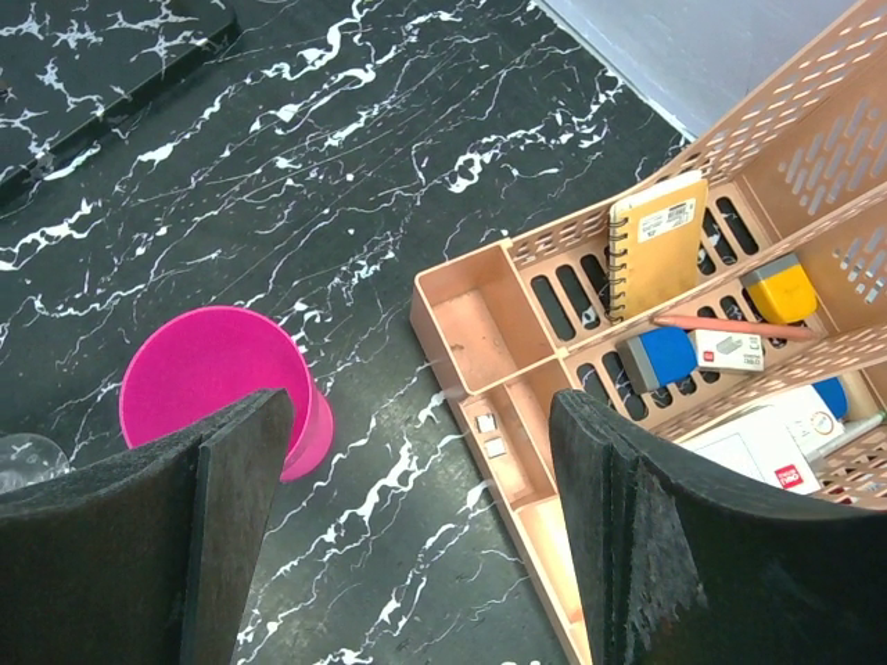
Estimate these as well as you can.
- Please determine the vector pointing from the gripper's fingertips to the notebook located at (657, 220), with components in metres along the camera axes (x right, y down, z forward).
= 0.160, -0.100, 0.237
